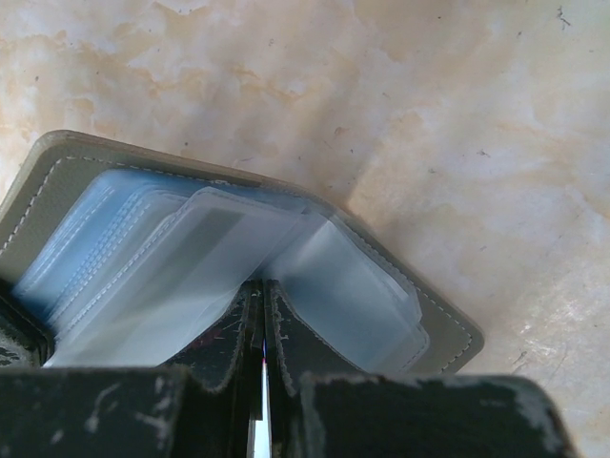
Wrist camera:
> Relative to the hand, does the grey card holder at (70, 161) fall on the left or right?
Left, no doubt.
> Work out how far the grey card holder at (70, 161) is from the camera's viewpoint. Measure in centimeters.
Looks like 7.6 cm.
